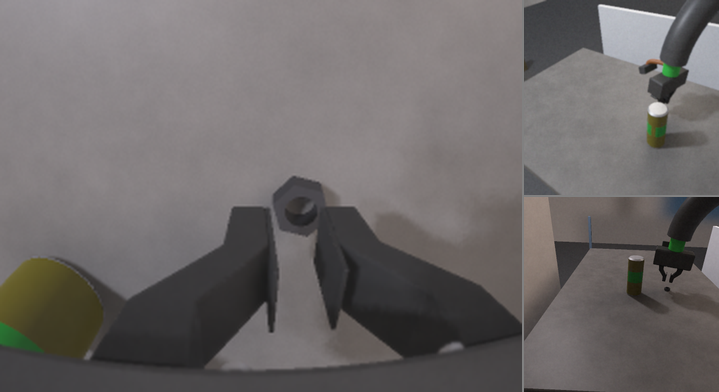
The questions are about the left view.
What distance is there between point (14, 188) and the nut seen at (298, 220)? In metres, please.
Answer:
0.131
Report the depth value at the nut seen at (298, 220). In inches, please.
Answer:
5.9
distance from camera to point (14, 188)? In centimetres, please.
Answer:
15.5
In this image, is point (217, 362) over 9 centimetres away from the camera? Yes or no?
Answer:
yes
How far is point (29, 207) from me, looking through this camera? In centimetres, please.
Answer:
15.9
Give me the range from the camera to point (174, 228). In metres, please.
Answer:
0.160
